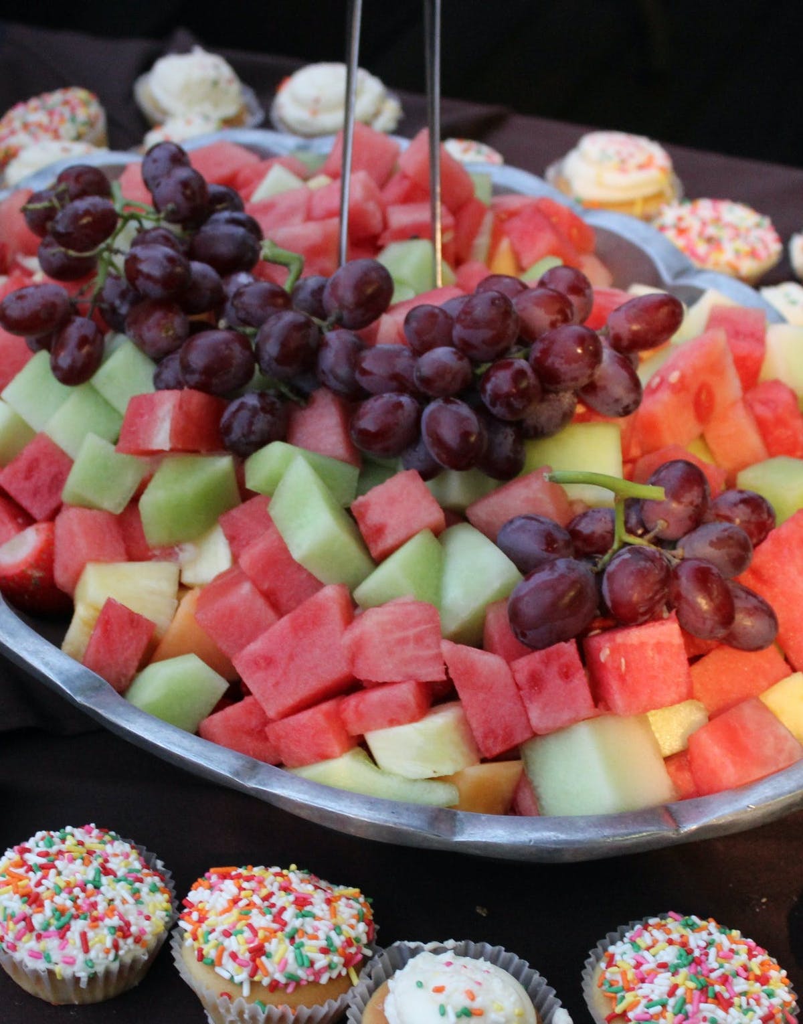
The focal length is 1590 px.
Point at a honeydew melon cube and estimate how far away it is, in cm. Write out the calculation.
Pixel: (377, 780)
Endpoints: (291, 769), (459, 798)
Span in the image = √((459 - 291)² + (798 - 769)²) = 170 px
True span ≈ 4.7 cm
Distance = focal length · true span / span in the image = 1590 · 4.7 / 170 = 44.0 cm
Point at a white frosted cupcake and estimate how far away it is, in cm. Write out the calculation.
Pixel: (327, 102)
Endpoints: (274, 102), (399, 102)
Span in the image = 399 - 274 = 125 px
True span ≈ 6.6 cm
Distance = focal length · true span / span in the image = 1590 · 6.6 / 125 = 84.0 cm
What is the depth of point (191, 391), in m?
0.486
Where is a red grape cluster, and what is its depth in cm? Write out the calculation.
Pixel: (644, 563)
Endpoints: (517, 585), (763, 539)
Span in the image = √((763 - 517)² + (585 - 539)²) = 250 px
True span ≈ 6.9 cm
Distance = focal length · true span / span in the image = 1590 · 6.9 / 250 = 43.9 cm
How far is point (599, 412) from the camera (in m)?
0.481
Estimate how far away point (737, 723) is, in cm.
43.0
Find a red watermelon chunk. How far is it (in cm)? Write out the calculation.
Pixel: (300, 655)
Endpoints: (261, 705), (349, 595)
Span in the image = √((349 - 261)² + (705 - 595)²) = 141 px
True span ≈ 4.0 cm
Distance = focal length · true span / span in the image = 1590 · 4.0 / 141 = 45.1 cm
